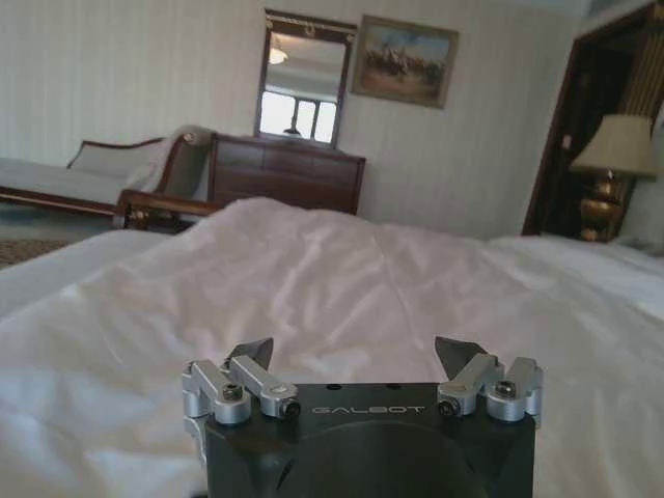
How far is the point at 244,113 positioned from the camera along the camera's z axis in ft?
11.034

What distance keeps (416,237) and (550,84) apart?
9.401 feet

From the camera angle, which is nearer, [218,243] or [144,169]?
[218,243]

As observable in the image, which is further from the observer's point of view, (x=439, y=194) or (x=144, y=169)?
(x=439, y=194)

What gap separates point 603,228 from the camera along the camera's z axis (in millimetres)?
2363

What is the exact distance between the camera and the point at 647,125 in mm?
2185

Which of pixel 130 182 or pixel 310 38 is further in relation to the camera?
pixel 310 38

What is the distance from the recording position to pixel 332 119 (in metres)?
3.383

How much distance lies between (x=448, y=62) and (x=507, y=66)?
498mm

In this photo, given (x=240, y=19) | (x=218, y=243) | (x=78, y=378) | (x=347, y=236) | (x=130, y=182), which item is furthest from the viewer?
(x=240, y=19)

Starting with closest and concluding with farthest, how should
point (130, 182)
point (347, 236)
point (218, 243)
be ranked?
point (218, 243), point (347, 236), point (130, 182)

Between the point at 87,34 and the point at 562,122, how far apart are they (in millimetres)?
3862

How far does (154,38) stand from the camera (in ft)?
10.521

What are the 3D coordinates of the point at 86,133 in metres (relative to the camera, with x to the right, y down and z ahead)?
(-2.040, -1.002, 3.346)

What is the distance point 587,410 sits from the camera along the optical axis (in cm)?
46.9

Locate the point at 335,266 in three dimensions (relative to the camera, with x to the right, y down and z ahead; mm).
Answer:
(3, 24, 850)

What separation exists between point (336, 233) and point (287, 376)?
2.504 feet

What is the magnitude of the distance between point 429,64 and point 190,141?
199.3 centimetres

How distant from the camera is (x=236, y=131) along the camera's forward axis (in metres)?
3.395

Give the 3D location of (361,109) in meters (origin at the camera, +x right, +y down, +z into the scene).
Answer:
(0.226, -1.203, 3.384)

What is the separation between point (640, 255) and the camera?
1377 mm

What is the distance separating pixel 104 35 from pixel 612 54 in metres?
3.914

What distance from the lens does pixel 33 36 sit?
10.387 feet
